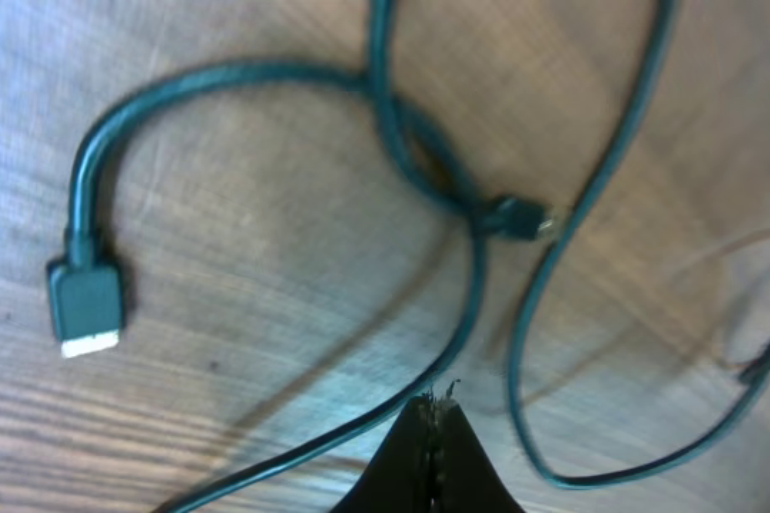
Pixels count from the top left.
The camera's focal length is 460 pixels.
Query: Is the crossing seen at [474, 210] to your left, gripper-wise? (Y/N)
Result: N
Query: Is the flat plug seen at [86, 302] to your left, gripper-wise? (Y/N)
Result: Y
Query: Question for the scene: gripper goes 10 cm ahead in its facing direction — is the crossing seen at [474, 210] still beyond it? (Y/N)
Result: N
Query: distance from camera to the flat plug seen at [86, 302]? Round it. Tell me briefly.
Result: Close to 12 cm.
